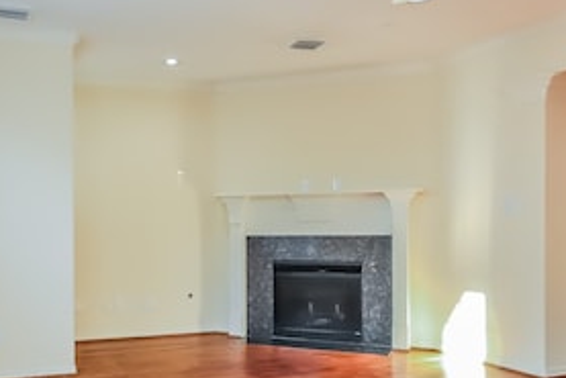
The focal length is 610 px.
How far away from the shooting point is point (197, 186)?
652 centimetres

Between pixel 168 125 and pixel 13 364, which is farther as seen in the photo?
pixel 168 125

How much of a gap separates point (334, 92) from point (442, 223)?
64.1 inches

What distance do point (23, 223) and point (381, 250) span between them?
3.40m

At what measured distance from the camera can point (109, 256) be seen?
19.7ft

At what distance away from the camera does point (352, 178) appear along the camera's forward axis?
6212mm

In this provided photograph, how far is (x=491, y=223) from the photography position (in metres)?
5.42

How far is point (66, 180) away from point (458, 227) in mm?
3452

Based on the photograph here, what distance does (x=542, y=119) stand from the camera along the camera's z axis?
5054 mm

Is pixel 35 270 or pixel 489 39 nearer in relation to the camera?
pixel 35 270

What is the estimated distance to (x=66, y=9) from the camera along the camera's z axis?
159 inches

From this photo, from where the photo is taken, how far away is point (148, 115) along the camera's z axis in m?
6.34

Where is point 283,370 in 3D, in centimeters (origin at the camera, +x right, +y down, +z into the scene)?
(-2, 149, 493)

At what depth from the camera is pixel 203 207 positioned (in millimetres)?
6530

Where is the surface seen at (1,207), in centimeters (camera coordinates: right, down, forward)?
(-212, 13, 429)

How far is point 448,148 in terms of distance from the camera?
5.94 m

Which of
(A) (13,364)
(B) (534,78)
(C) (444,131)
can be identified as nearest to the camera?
(A) (13,364)

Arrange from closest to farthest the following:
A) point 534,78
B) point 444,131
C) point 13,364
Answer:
point 13,364 → point 534,78 → point 444,131

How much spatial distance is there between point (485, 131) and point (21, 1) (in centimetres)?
382

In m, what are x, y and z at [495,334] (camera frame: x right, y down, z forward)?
(1.71, 1.22, 5.31)

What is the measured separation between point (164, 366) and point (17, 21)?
2903mm

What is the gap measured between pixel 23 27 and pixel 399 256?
3886 mm

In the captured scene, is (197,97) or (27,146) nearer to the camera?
(27,146)
